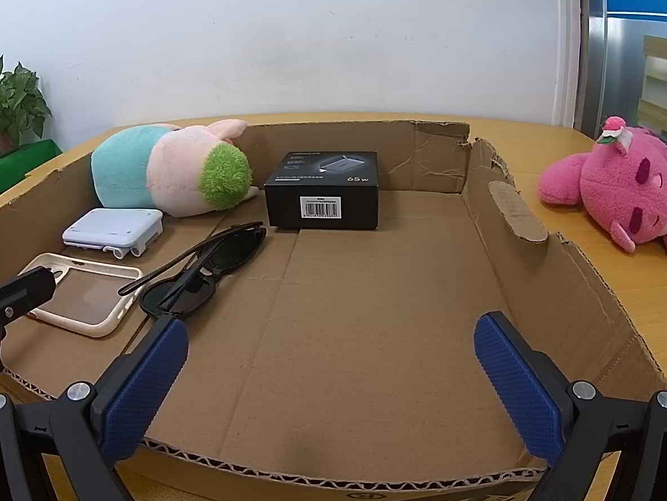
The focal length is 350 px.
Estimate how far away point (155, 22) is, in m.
0.750
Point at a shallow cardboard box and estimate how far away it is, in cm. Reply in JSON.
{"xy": [333, 390], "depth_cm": 16.7}
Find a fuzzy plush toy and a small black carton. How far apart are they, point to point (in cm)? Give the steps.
Fuzzy plush toy: at (189, 171), depth: about 29.8 cm
Small black carton: at (315, 188), depth: about 29.8 cm
Difference in the image plane: about 11.7 cm
Depth difference = 29.8 - 29.8 = 0.0 cm
Distance = sqrt(difference in the image plane^2 + depth difference^2) = sqrt(11.7^2 + 0.0^2) = 11.7 cm
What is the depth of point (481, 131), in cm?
66.6
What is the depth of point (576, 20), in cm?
61.9
